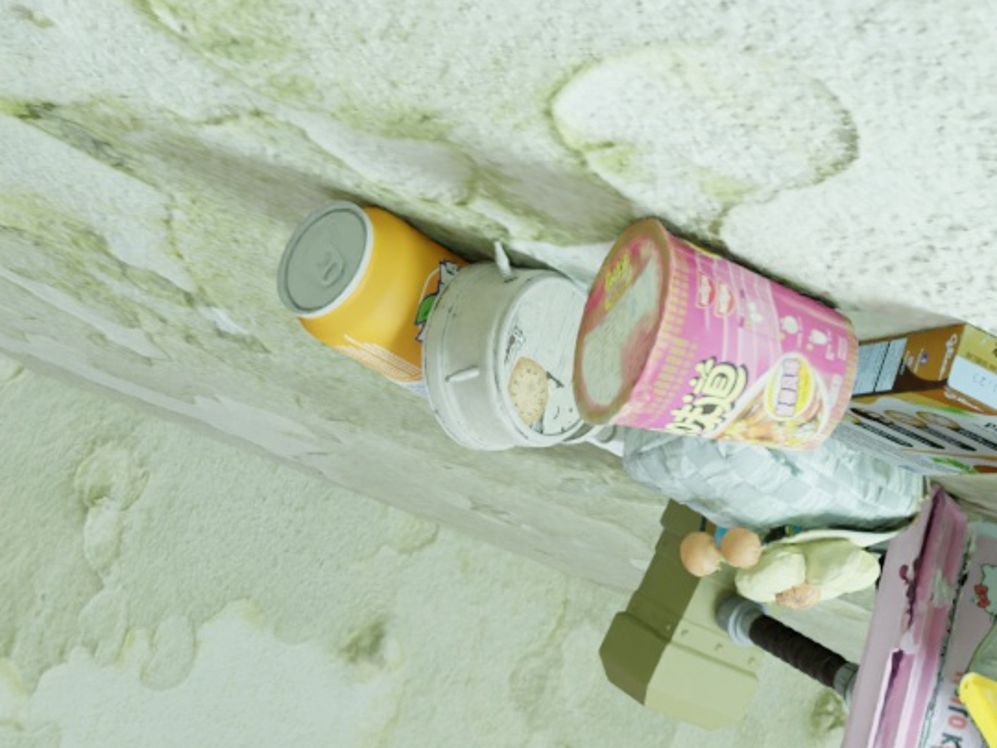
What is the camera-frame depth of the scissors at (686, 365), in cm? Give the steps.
Edges: (574, 354), (830, 354)
Actual span across the view ≈ 13.3 cm
Span in pixels = 830 − 574 = 256 px
Focal length ≈ 1690 px
Distance = focal length × actual span ÷ span in pixels = 1690 × 13.3 ÷ 256 = 87.8 cm
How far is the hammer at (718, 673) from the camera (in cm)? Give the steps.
Edges: (660, 515), (857, 630)
Actual span across the view ≈ 17.3 cm
Span in pixels = √((857 − 660)² + (630 − 515)²) = 228 px
Distance = focal length × actual span ÷ span in pixels = 1690 × 17.3 ÷ 228 = 128.2 cm
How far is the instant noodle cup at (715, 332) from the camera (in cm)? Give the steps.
Edges: (580, 316), (858, 354)
Actual span across the view ≈ 13.0 cm
Span in pixels = √((858 − 580)² + (354 − 316)²) = 281 px
Distance = focal length × actual span ÷ span in pixels = 1690 × 13.0 ÷ 281 = 78.2 cm
